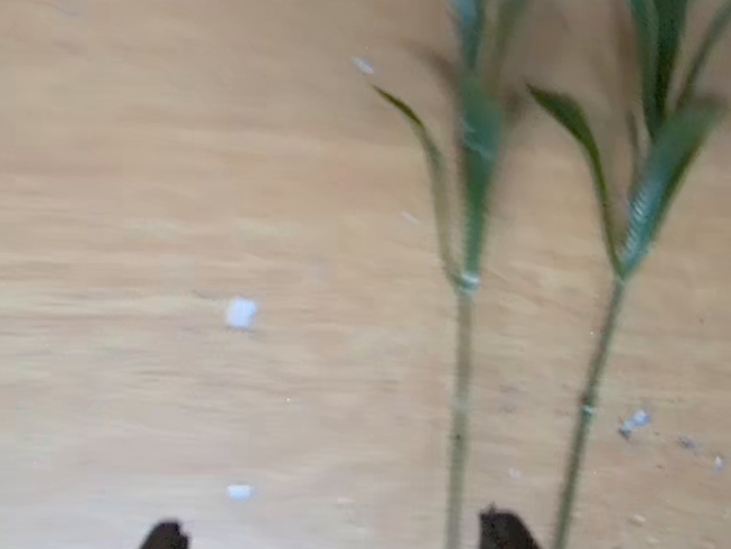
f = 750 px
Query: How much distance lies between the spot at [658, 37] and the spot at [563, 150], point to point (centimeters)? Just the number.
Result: 3.9
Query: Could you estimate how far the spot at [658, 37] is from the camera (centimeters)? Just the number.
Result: 20.9
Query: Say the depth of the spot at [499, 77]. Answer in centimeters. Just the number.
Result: 21.3
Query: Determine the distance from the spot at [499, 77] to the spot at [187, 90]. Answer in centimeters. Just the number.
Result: 9.1
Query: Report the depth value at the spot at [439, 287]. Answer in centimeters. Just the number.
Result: 21.8
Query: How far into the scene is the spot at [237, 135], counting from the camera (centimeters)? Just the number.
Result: 21.5
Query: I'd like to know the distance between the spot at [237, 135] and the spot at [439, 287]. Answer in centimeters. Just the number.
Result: 7.1
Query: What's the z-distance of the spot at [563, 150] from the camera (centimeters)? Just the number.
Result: 21.4
